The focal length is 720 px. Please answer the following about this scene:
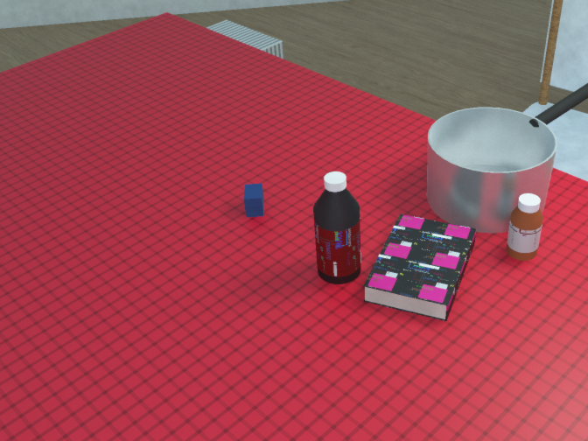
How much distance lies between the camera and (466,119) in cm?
120.6

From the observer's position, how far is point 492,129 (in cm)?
121.5

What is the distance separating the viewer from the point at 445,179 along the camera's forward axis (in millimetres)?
1097

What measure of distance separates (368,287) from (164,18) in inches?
47.30

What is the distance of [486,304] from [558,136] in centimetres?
137.2

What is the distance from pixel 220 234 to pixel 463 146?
446 mm

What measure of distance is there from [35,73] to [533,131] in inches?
44.96

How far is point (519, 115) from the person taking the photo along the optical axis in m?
1.177

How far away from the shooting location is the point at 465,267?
104.0cm

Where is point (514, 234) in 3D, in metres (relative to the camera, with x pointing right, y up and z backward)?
(0.322, -0.020, -1.038)

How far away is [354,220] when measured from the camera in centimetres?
98.7

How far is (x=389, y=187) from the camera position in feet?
4.033

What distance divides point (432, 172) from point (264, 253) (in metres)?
0.294

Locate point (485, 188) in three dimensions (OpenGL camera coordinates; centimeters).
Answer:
(28.6, 4.8, -106.2)

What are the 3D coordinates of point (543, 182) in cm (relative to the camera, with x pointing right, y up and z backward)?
(38.3, 5.8, -108.4)

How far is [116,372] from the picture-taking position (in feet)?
3.096

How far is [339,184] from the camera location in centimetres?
96.0

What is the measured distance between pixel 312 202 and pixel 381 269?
0.772 ft
